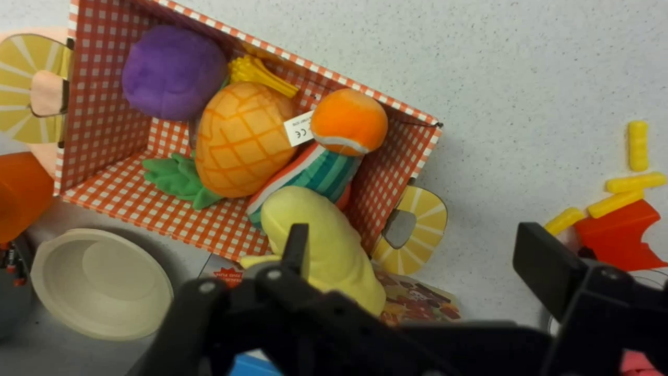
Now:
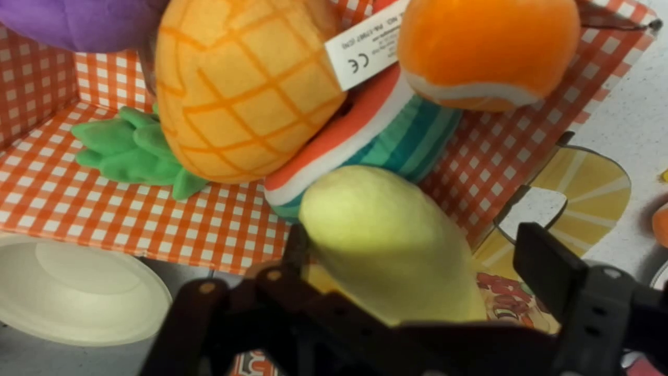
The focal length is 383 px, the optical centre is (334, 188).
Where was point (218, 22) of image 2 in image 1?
[233, 108]
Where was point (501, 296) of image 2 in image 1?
[413, 312]
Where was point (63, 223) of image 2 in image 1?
[128, 211]
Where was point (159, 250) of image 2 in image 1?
[180, 234]
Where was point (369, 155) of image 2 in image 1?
[299, 179]
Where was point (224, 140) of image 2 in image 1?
[227, 165]
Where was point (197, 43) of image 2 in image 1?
[221, 116]
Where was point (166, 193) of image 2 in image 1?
[188, 205]
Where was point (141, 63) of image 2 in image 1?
[188, 130]
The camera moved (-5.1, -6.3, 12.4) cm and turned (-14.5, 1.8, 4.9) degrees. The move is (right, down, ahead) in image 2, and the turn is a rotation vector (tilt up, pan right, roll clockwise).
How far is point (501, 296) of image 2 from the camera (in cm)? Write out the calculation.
Match in image 1: (413, 312)
Lens distortion: small
Without the rotation = (413, 312) rotated by (14.5, -1.8, -4.9) degrees = (403, 204)
Disparity in x = 403 − 501 = -98 px
Pixels from centre = 403 − 334 = 69 px
Depth = (focal length × move right − pixels from centre × move ahead) / disparity = (383 × (-5.1) − 69 × 12.4) / (-98) = (-1953.3 − 855.6) / (-98) = -2808.9 / (-98) = 28.7 cm
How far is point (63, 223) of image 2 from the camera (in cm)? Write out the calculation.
Match in image 1: (128, 211)
Lens distortion: small
Without the rotation = (128, 211) rotated by (14.5, -1.8, -4.9) degrees = (108, 132)
Disparity in y = 132 − 223 = -91 px
Pixels from centre = 132 − 188 = -56 px
Depth = (focal length × move down − pixels from centre × move ahead) / disparity = (383 × (-6.3) − (-56) × 12.4) / (-91) = (-2412.9 − (-694.4)) / (-91) = -1718.5 / (-91) = 18.9 cm
